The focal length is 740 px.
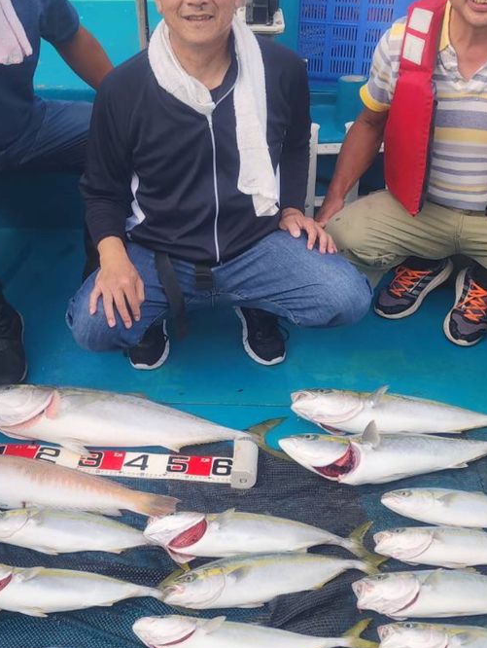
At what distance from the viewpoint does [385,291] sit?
136 inches

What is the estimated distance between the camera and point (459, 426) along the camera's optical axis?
275cm

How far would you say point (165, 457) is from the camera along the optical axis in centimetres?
270

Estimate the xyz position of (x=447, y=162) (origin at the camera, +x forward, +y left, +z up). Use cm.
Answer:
(301, -81, 64)

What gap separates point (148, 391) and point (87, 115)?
1.29 meters

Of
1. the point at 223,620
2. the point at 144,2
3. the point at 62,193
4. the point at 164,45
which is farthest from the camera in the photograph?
the point at 62,193

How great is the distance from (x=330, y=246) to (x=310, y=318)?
287mm

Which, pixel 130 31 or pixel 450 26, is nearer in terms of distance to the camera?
pixel 450 26

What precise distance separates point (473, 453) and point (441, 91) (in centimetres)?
135

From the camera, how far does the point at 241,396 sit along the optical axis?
9.80ft

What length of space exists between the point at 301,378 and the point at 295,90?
1.12 metres

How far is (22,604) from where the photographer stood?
2141mm

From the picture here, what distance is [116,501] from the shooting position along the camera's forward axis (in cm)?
245

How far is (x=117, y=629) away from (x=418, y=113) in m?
2.06

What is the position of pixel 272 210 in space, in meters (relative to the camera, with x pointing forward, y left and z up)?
(2.81, -0.11, 0.42)

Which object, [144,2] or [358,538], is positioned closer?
[358,538]

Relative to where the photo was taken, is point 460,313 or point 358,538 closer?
point 358,538

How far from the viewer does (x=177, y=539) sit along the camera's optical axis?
89.9 inches

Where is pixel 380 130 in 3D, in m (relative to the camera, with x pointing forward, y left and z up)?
(3.08, -0.55, 0.78)

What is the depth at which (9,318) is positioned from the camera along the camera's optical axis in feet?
9.80

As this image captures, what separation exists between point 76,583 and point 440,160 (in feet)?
6.86

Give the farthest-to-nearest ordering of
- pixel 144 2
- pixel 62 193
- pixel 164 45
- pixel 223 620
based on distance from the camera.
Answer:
pixel 62 193
pixel 144 2
pixel 164 45
pixel 223 620

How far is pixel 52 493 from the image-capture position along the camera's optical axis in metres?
2.45
